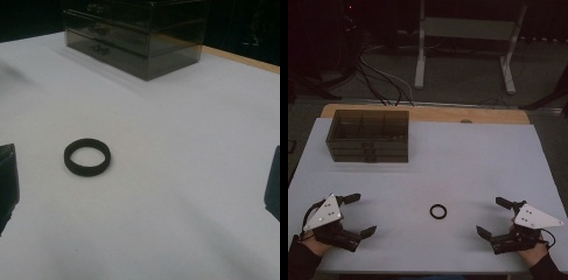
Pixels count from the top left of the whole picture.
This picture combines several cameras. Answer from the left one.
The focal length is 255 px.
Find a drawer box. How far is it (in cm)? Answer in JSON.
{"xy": [139, 30], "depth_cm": 35.1}
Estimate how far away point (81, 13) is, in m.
0.44
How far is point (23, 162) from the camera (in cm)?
23.5
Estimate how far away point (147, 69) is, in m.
0.37
